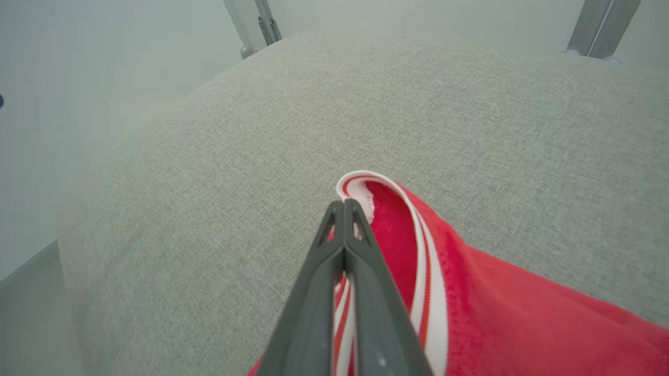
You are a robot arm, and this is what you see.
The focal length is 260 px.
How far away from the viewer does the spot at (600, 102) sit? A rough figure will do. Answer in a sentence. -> The spot at (600, 102) sits 18cm from the camera.
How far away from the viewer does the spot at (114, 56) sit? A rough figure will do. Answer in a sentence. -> The spot at (114, 56) sits 56cm from the camera.
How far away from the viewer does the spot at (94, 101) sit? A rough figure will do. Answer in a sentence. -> The spot at (94, 101) sits 56cm from the camera.
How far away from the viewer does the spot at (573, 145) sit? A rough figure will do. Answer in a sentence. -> The spot at (573, 145) sits 16cm from the camera.
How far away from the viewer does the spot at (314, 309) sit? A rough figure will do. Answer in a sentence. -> The spot at (314, 309) sits 6cm from the camera.
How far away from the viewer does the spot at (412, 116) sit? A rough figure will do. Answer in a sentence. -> The spot at (412, 116) sits 21cm from the camera.
